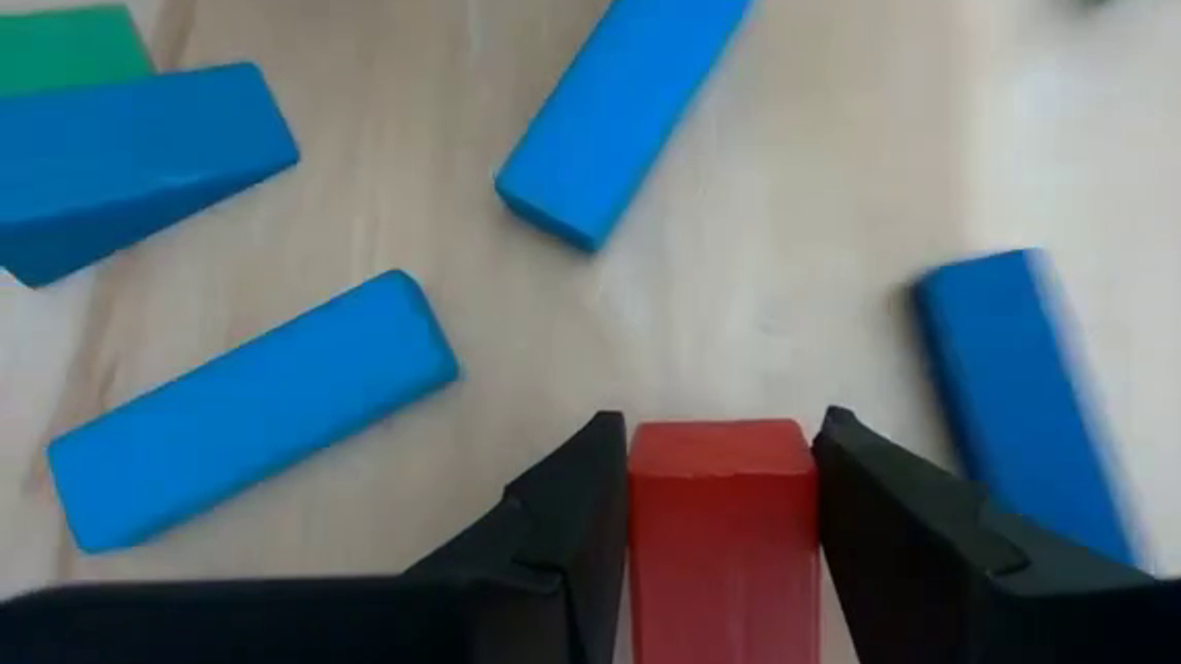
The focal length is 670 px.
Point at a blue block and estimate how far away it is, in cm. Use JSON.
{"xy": [318, 378], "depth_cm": 13.0}
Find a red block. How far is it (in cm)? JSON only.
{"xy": [722, 475], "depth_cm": 9.4}
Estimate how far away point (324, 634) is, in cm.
3.5
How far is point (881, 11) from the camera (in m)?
0.16
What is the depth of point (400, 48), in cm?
16.0
